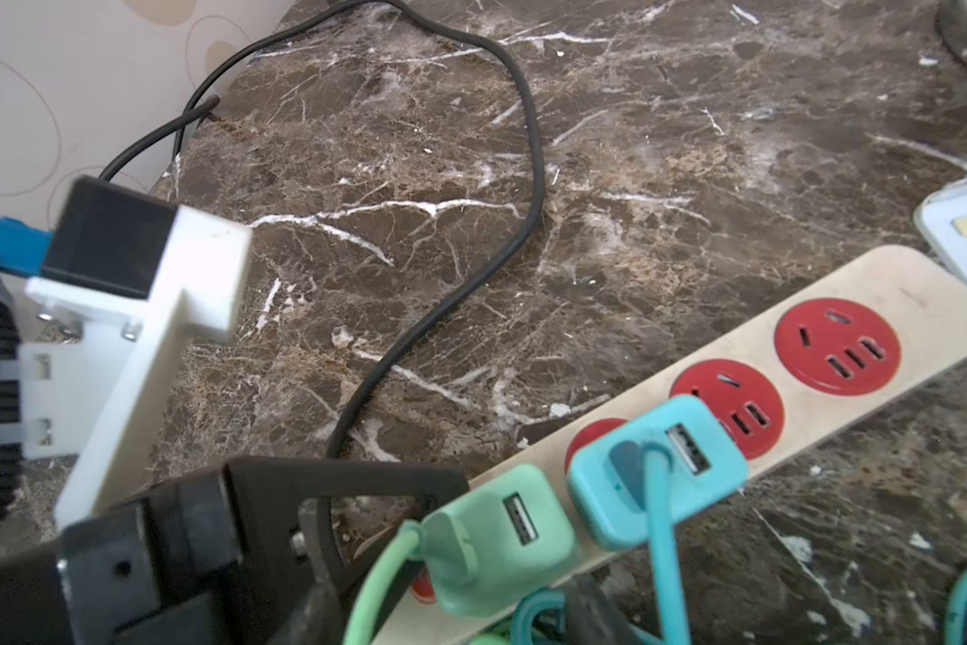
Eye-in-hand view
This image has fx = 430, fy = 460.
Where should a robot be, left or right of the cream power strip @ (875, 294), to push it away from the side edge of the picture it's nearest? right
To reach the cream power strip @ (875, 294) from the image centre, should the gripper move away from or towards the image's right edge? towards
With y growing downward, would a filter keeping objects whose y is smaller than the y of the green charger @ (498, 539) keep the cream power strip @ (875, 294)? yes
